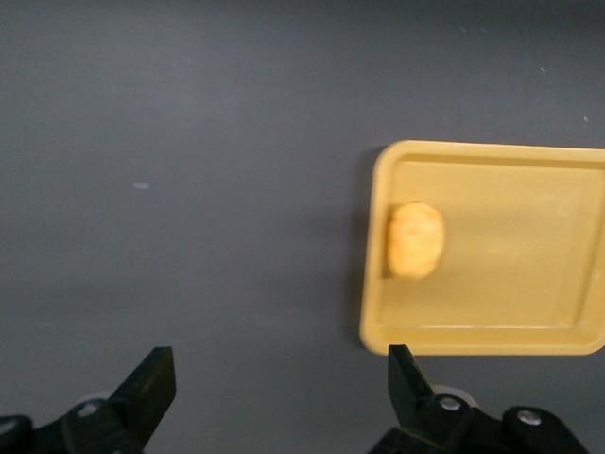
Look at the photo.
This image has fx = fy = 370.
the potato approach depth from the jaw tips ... 24.1cm
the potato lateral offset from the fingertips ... 13.2cm right
